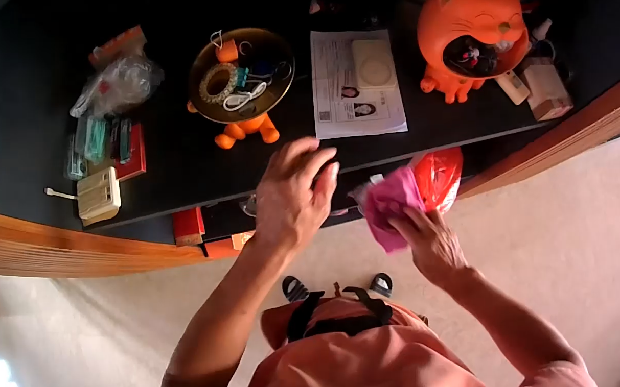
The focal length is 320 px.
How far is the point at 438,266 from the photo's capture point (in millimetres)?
442

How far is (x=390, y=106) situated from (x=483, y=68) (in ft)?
0.542

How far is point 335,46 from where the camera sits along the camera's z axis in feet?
1.718

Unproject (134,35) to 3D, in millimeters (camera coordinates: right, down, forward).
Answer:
(-354, -295, 486)

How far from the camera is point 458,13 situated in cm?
30.7

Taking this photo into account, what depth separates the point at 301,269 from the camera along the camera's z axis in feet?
4.666

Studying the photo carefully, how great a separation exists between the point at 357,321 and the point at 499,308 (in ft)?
0.688

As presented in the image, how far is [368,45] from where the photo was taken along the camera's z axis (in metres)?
0.489

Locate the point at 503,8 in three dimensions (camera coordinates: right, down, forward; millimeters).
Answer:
(237, -232, 287)

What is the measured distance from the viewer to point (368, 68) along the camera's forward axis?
48.4 cm

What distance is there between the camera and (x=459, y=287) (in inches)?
16.81

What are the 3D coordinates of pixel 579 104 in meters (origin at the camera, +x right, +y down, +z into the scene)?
(0.498, -0.160, 0.407)

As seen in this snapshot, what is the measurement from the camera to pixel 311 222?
0.359m

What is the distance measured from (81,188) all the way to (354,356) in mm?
549

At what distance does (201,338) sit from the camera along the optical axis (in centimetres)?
34.0

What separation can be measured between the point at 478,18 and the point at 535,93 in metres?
0.257
